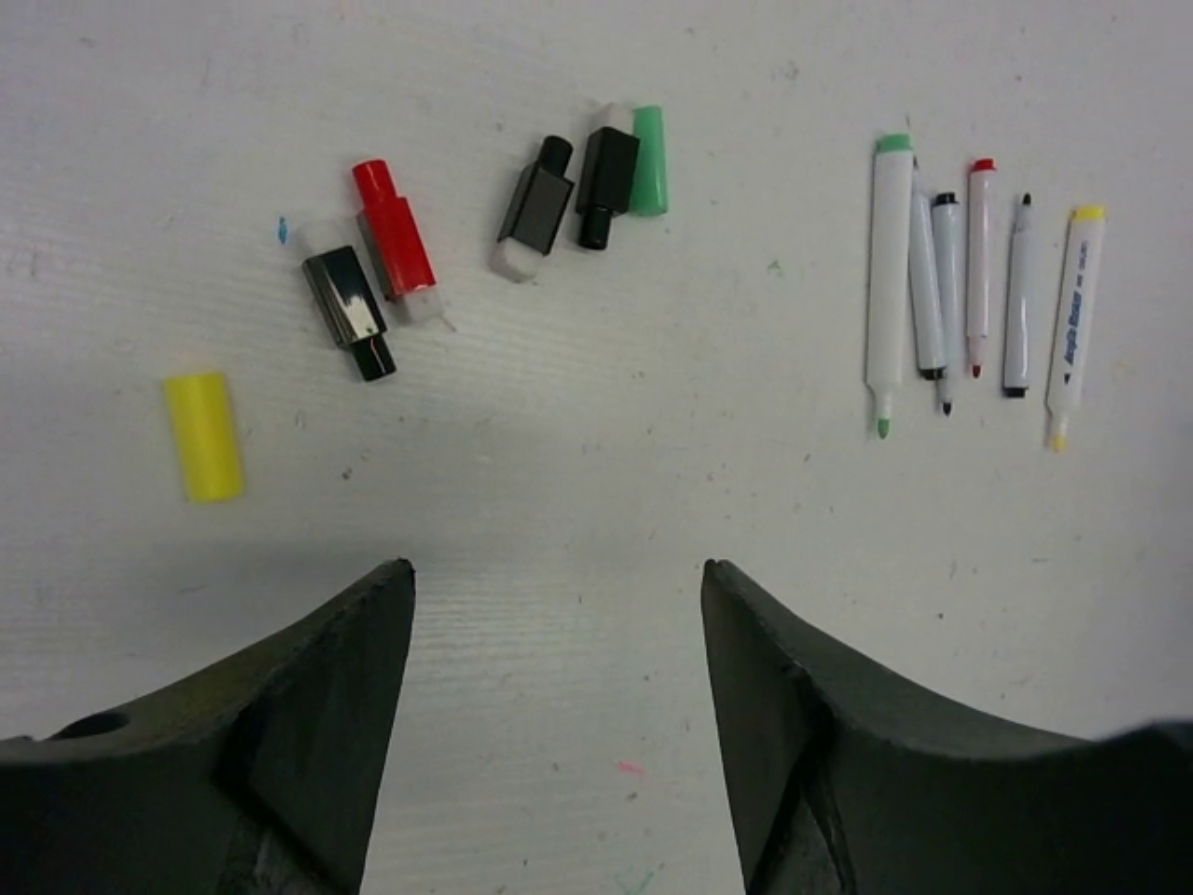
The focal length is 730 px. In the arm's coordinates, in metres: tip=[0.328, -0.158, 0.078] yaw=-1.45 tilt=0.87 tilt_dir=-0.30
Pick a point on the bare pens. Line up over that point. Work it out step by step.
Bare pens: pixel (981, 280)
Where the gripper would land: (470, 522)
Error right in the picture ≈ 0.216 m
Error up in the picture ≈ 0.087 m
Picture right, in the arm's axes = (cos(yaw), sin(yaw)) = (cos(-1.45), sin(-1.45)) = (0.121, -0.993)
Picture up, in the arm's axes = (-sin(yaw), cos(yaw)) = (0.993, 0.121)
Move = error right · picture right + error up · picture up = 0.216 · (0.121, -0.993) + 0.087 · (0.993, 0.121) = (0.113, -0.204) m
New position = tip + move = (0.328, -0.158) + (0.113, -0.204) = (0.441, -0.362) m
Distance to move = √(0.113² + (-0.204)²) = 0.233 m
Lined up before the move (within 0.02 m)? 0.233 ≥ 0.02, so no
